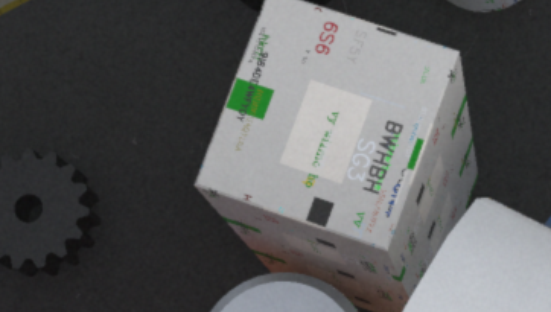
Which is the more distant of the box at x=343, y=151 and the point at x=533, y=168?
Answer:
point at x=533, y=168
Between the point at x=299, y=64 and the point at x=14, y=84, which is nearer the lens?
Answer:
point at x=299, y=64
Looking at this photo, what's the depth of the point at x=394, y=285 (metres)?
Answer:
0.703
Depth to the point at x=458, y=209, please. [metres]
Answer:
0.796
Tell me if the point at x=82, y=57 is nearer to the camera than 0.6 metres.
Answer:
no
Let me know the depth of the point at x=338, y=163. [metres]
Answer:
0.628
Distance between the box at x=343, y=151 and the point at x=458, y=209 please
[metres]
Answer:
0.177
